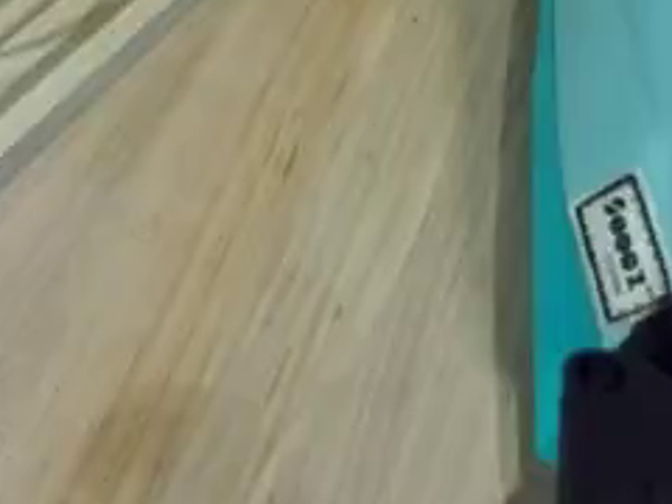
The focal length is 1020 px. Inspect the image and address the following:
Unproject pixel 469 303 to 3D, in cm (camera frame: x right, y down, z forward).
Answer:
(3.5, 1.4, 26.6)

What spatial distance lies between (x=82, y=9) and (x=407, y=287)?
0.399 ft

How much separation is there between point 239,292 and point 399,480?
0.209ft

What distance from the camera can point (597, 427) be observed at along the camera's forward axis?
0.140 m

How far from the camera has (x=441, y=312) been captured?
10.43 inches

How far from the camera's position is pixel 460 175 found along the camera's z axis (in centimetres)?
28.9

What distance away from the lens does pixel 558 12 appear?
274mm

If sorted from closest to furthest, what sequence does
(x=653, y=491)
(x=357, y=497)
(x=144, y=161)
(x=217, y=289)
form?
1. (x=653, y=491)
2. (x=357, y=497)
3. (x=217, y=289)
4. (x=144, y=161)

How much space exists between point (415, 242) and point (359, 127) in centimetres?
4.2

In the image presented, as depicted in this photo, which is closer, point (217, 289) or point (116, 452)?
point (116, 452)

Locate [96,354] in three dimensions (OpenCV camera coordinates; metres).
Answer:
(-0.055, 0.024, 0.260)

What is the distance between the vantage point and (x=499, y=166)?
0.951 ft

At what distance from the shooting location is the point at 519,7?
0.325m

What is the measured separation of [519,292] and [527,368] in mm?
22

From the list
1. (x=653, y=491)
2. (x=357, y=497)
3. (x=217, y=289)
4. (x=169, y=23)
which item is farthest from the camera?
(x=169, y=23)

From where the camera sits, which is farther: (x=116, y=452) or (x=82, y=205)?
(x=82, y=205)

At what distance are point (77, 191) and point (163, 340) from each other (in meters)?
0.051

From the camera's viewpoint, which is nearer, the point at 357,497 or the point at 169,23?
the point at 357,497

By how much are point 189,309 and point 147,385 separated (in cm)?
2.2

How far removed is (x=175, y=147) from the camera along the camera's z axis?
29.4cm

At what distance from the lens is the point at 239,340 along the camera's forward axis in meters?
0.262

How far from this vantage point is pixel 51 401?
25.4 centimetres

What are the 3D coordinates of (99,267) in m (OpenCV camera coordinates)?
(-0.057, 0.004, 0.273)
